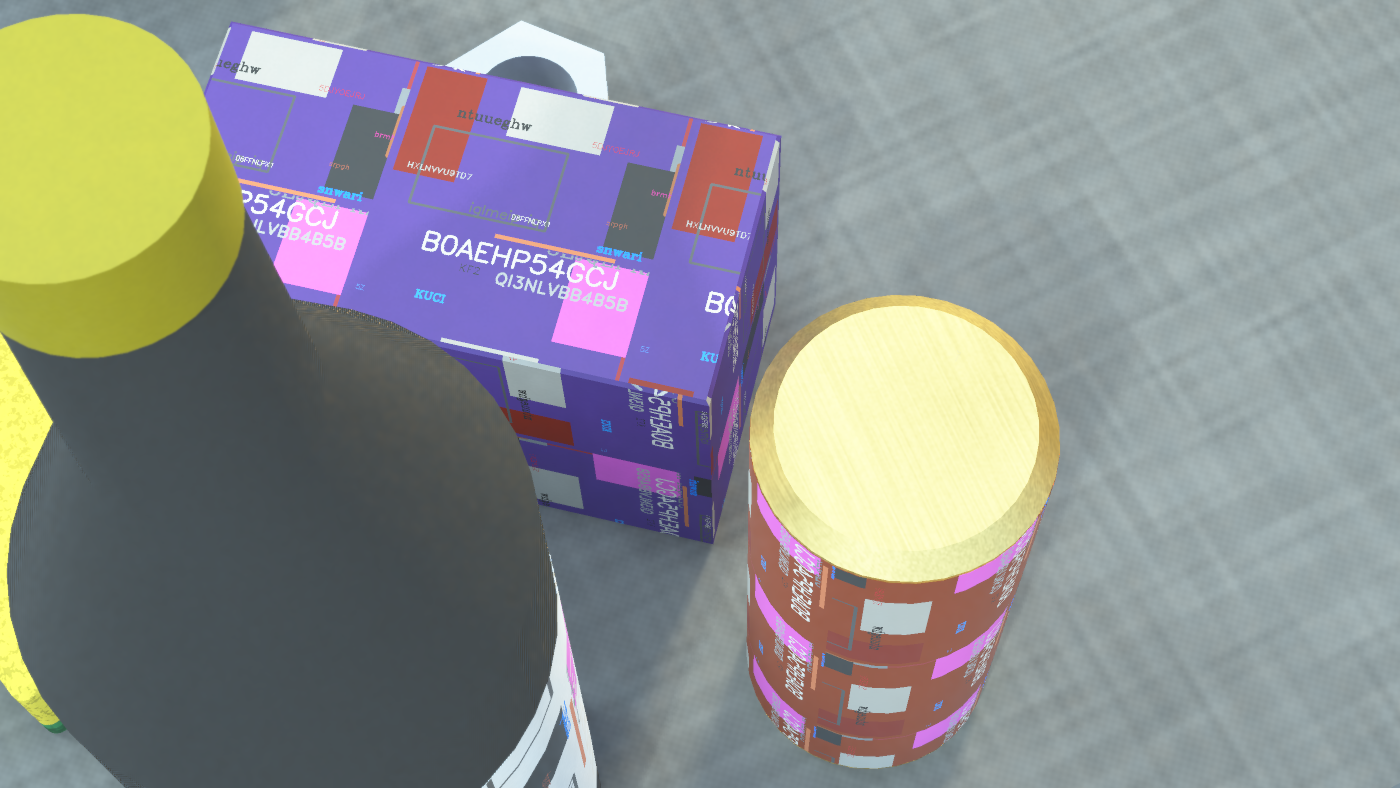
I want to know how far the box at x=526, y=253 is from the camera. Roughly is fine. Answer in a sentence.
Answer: The box at x=526, y=253 sits about 47cm away.
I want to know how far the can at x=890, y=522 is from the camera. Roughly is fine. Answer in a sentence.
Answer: The can at x=890, y=522 sits about 39cm away.
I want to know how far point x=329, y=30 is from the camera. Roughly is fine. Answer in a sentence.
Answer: Point x=329, y=30 sits about 58cm away.
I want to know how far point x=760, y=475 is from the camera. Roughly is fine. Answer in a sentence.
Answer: Point x=760, y=475 sits about 39cm away.
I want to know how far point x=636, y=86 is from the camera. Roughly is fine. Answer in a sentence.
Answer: Point x=636, y=86 sits about 58cm away.
